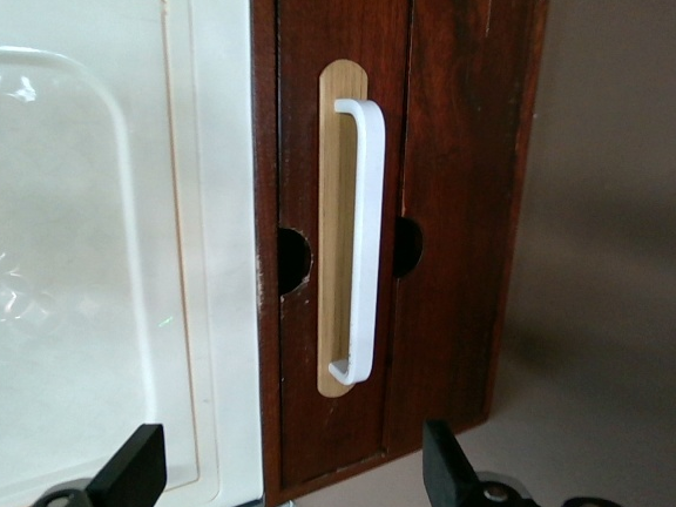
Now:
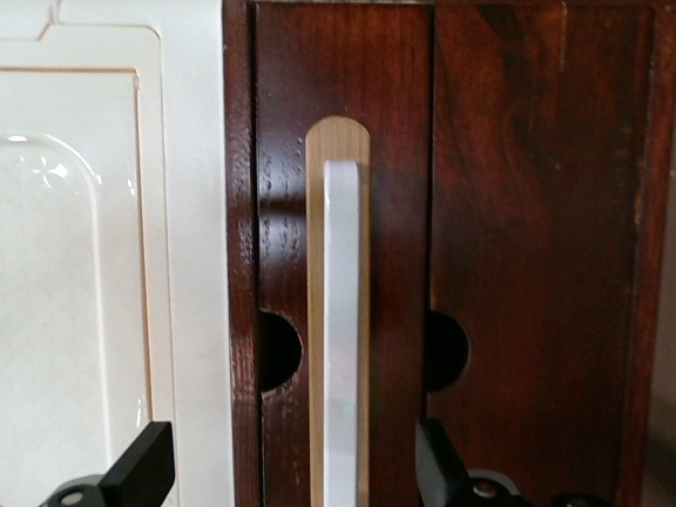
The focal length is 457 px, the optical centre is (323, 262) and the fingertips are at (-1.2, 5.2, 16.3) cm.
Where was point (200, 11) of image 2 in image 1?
out of view
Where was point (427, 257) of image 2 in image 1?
[399, 177]
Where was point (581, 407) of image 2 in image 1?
[480, 277]
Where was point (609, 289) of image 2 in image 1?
[500, 195]
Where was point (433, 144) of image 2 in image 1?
[408, 88]
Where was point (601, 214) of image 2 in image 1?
[499, 143]
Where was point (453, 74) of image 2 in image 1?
[423, 31]
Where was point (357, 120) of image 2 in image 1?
[358, 63]
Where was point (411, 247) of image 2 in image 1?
[389, 168]
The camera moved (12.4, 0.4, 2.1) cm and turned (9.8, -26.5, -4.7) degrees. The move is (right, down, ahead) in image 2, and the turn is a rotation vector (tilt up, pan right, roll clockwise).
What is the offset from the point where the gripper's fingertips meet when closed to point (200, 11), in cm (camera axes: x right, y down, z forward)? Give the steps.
In image 1: out of view, so can't triangulate
Estimated depth ~ 20.4 cm
Right of the camera = (x - centre x) * depth / focal length = (200 - 323) * 20.4 / 457 = -5.5 cm
Down from the camera = (y - centre y) * depth / focal length = (11 - 262) * 20.4 / 457 = -11.2 cm
Offset = (right, down, depth) - fingertips = (-5.5, -11.2, 20.4) - (-1.2, 5.2, 16.3) = (-4.3, -16.4, 4.1) cm
Between the fingers? no
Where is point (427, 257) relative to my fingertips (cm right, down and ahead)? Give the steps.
In image 1: (399, 177)
Lens distortion: small
Without the rotation = (399, 177) rotated by (-9.8, 26.5, 4.7) degrees = (656, 266)
Parallax in x = 656 - 427 = 229 px
Pixels from centre = 656 - 323 = 333 px
Depth = (focal length * move right - pixels from centre * move ahead) / parallax = (457 * 12.4 - 333 * 2.1) / 229 = (5666.8 - 699.3) / 229 = 4967.5 / 229 = 21.7 cm
Right of the camera = (x - centre x) * depth / focal length = (427 - 323) * 21.7 / 457 = 4.9 cm
Down from the camera = (y - centre y) * depth / focal length = (257 - 262) * 21.7 / 457 = -0.2 cm
Offset = (right, down, depth) - fingertips = (4.9, -0.2, 21.7) - (-1.2, 5.2, 16.3) = (6.1, -5.4, 5.4) cm
Between the fingers? no
